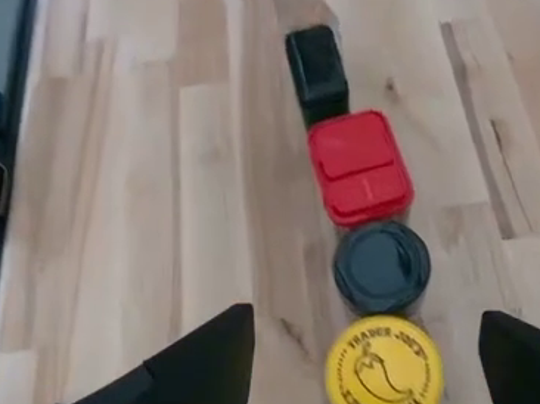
Query: Should someone behind the camera, looking the same way, grab the yellow-lidded jar with their right or left hand if they want to reach across their body?
Result: Left
Query: If this photo were mirrored left to right, would the yellow-lidded jar end up on the right half?
Result: No
